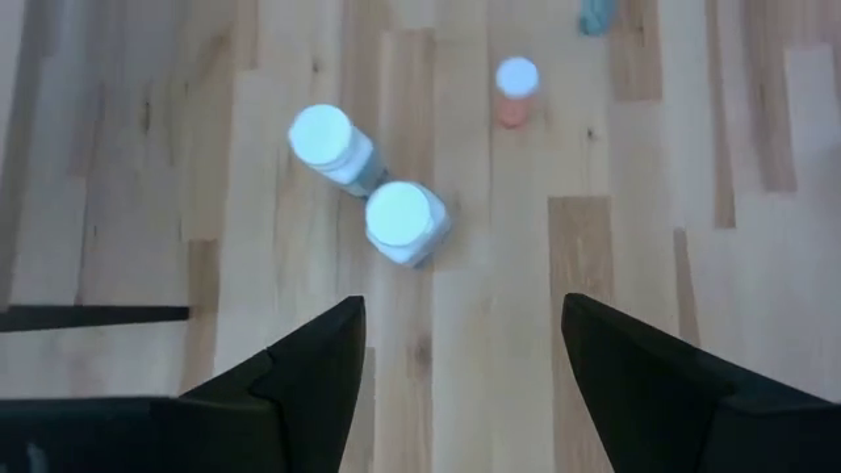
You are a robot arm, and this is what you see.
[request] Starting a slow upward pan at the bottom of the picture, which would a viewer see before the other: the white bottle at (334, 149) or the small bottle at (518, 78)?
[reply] The white bottle
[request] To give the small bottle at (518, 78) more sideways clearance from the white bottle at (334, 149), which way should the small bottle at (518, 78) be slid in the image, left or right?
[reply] Right
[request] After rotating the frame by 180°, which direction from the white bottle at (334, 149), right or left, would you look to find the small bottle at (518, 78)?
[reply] Left
